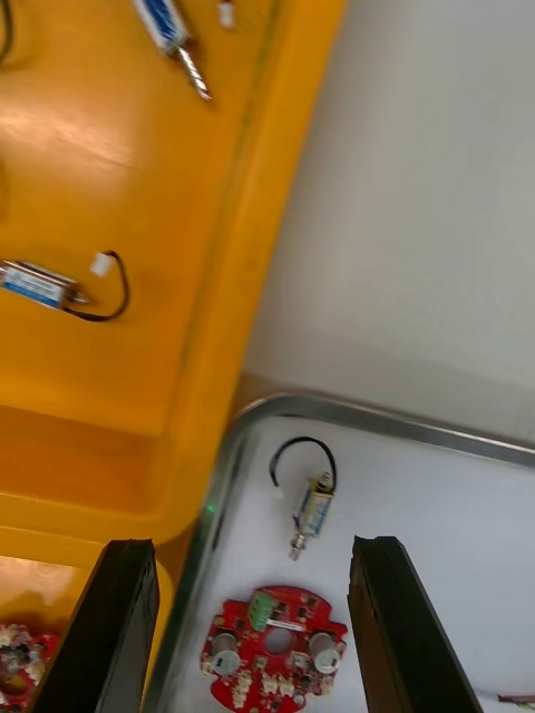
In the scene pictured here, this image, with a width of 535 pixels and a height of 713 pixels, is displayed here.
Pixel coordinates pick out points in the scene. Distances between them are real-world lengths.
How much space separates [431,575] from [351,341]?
0.569 feet

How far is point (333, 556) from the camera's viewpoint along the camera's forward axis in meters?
0.276

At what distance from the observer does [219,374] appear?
0.572ft

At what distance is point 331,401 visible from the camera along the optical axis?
0.225 metres

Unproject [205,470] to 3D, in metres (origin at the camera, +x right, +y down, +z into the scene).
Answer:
(-0.022, 0.053, 0.184)

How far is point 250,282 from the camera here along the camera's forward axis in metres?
0.167

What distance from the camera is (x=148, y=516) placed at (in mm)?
185

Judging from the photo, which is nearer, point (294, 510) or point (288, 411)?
point (288, 411)

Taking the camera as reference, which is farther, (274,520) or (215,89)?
(274,520)

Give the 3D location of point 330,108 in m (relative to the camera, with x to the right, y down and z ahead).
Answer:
(0.037, -0.119, 0.218)

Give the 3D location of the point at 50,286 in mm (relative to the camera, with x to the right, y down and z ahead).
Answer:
(-97, -28, 206)

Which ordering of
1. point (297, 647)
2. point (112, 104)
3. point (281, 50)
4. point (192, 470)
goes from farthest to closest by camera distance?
point (297, 647) > point (112, 104) > point (192, 470) > point (281, 50)

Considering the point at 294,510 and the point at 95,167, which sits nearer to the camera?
the point at 95,167

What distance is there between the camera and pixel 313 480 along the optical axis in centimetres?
26.0

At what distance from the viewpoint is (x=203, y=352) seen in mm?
172

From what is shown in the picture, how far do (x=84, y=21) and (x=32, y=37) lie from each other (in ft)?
0.079

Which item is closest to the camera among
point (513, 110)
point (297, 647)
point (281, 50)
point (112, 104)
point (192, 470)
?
point (281, 50)

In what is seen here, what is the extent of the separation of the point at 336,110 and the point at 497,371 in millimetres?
177

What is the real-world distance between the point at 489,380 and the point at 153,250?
0.211 metres

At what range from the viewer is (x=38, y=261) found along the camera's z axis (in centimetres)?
21.7

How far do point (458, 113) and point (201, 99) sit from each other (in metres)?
0.133

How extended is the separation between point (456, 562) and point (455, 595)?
0.027 m

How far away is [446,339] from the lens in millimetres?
256
